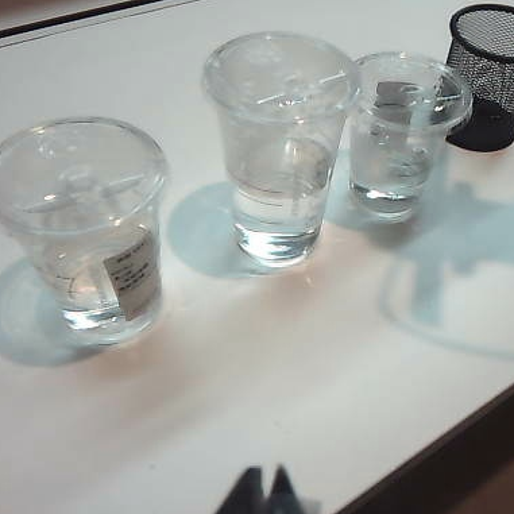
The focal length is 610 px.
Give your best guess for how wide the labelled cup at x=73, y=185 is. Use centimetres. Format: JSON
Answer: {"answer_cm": 8.8}
